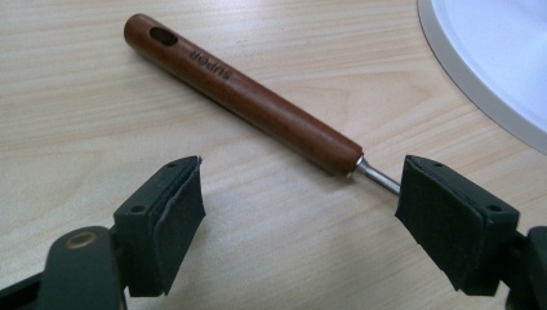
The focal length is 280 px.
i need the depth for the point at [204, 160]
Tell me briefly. The depth at the point at [204, 160] is 12.8 centimeters.
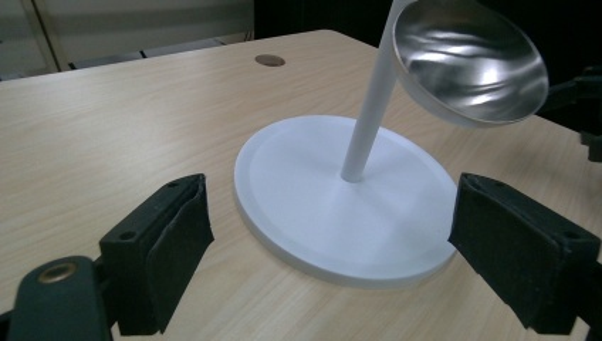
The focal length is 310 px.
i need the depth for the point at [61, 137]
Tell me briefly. The depth at the point at [61, 137] is 28.3 centimeters.
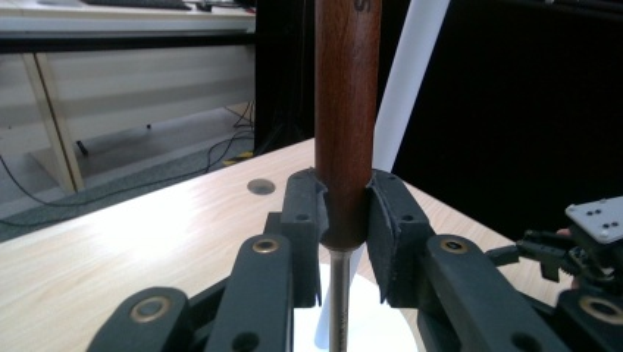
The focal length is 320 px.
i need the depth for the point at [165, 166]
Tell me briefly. The depth at the point at [165, 166] is 163.0 centimeters.
